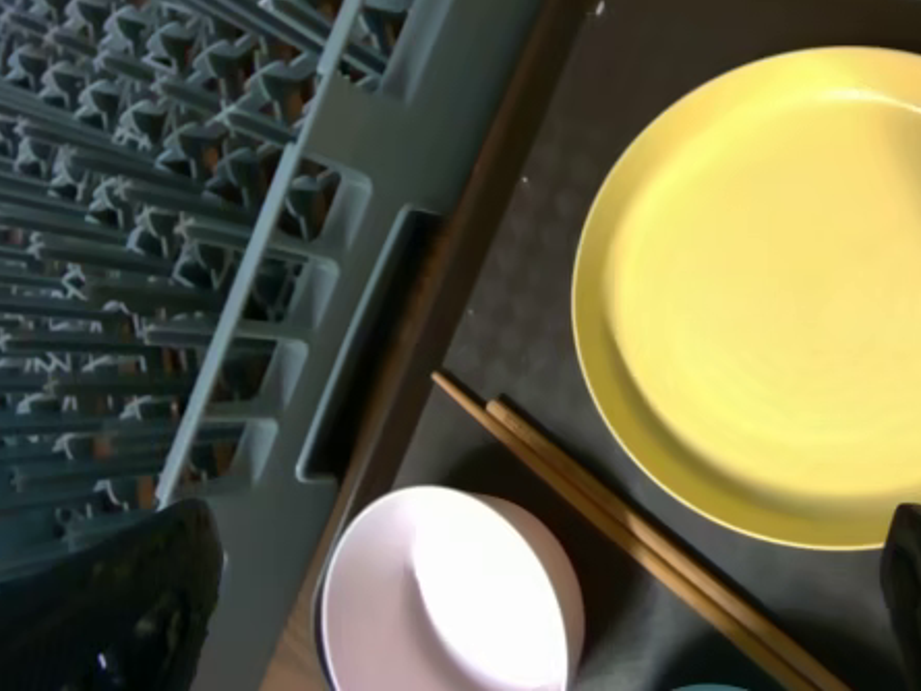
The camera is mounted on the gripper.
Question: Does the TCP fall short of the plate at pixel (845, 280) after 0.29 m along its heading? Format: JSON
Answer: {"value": false}

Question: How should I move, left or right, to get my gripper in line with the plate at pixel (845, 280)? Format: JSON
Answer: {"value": "right"}

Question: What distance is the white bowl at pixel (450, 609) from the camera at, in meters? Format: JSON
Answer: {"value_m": 0.321}

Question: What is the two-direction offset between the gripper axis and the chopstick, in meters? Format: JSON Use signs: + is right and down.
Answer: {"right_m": 0.086, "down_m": 0.152}

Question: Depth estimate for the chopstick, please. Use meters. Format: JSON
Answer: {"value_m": 0.258}

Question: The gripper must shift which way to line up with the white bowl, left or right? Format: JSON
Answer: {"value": "left"}

